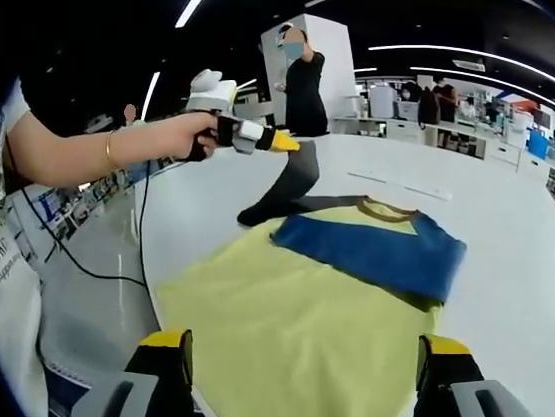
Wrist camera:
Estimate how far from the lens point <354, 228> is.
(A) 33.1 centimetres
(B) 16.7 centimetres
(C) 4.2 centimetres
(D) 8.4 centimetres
(A)
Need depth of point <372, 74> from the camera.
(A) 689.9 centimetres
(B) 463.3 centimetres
(B)
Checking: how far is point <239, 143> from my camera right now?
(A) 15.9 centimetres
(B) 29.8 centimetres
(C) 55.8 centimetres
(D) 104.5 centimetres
(B)
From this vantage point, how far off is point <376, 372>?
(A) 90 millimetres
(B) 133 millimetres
(B)
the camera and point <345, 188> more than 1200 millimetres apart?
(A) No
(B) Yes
(A)
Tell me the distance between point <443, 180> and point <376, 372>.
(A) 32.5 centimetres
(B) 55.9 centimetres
(B)
